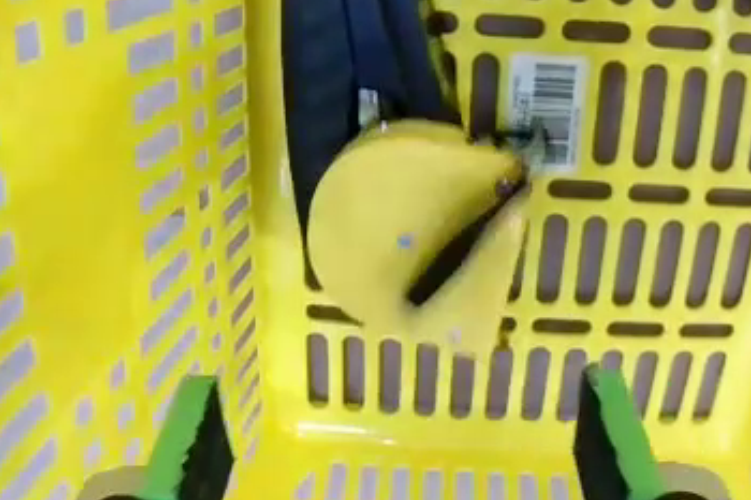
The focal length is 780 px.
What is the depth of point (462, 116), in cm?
24.8
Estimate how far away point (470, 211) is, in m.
0.21
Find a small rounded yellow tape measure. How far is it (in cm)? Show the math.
Location: (408, 183)
Edge pixels: (395, 334), (437, 125)
Span in pixels = √((437 - 395)² + (334 - 125)²) = 213 px
Real span ≈ 6.1 cm
Distance from the camera = focal length · real span / span in pixels = 780 · 6.1 / 213 = 22.3 cm
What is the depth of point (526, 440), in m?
0.29
